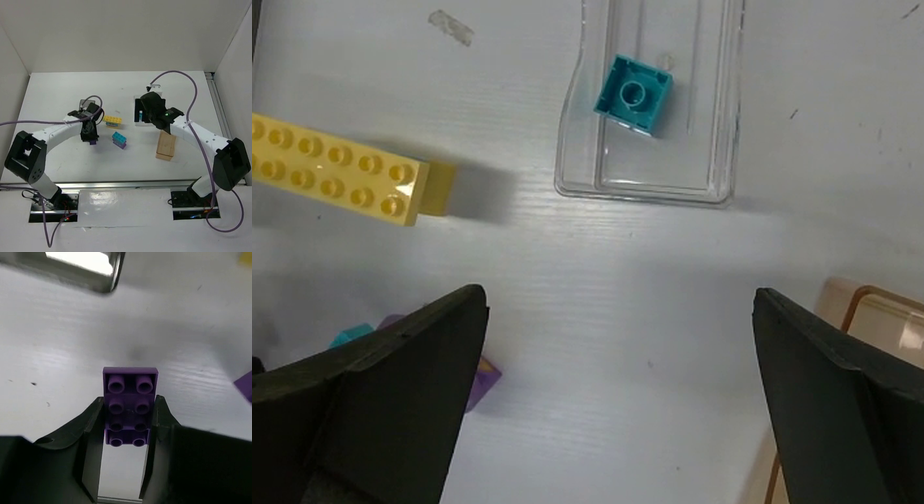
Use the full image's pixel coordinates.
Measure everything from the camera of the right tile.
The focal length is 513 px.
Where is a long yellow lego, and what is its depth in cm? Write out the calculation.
Pixel: (333, 166)
Edges: (323, 200), (341, 138)
Size in pixels = sqrt((341 - 323)^2 + (200 - 138)^2) = 65 px
Real size: about 3.1 cm
Distance from the camera = focal length * real size / size in pixels = 513 * 3.1 / 65 = 24.5 cm
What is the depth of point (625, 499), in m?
0.296
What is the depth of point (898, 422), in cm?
6.6
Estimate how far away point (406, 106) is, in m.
0.304
